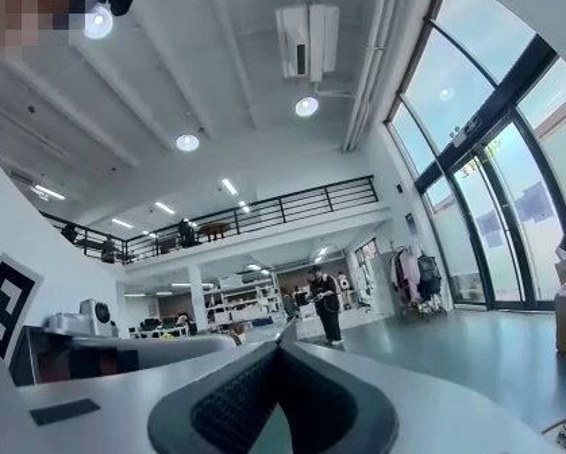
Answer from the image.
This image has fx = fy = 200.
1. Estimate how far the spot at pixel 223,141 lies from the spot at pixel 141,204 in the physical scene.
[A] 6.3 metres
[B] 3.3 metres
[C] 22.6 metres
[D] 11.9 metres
[B]
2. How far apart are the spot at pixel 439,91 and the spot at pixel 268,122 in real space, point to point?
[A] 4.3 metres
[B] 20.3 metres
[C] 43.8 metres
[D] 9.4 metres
[A]
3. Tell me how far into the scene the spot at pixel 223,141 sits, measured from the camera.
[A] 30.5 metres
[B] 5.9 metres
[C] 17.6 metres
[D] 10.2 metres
[B]
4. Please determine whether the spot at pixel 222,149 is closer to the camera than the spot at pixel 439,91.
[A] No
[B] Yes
[A]
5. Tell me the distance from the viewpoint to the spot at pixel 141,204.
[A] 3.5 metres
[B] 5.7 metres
[B]
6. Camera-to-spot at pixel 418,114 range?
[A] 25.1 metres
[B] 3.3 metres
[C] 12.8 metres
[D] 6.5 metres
[B]
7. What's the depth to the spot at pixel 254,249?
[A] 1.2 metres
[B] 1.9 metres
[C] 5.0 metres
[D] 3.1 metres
[C]
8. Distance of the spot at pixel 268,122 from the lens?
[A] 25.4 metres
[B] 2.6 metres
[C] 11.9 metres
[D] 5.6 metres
[D]
